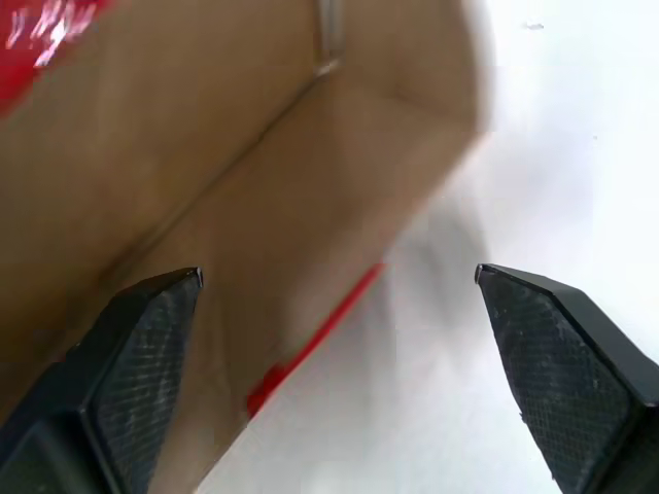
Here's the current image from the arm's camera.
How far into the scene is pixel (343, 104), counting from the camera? I'd say 12.9 centimetres.
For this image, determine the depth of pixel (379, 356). It's about 11.3 centimetres away.
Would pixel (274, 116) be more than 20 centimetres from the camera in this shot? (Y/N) N
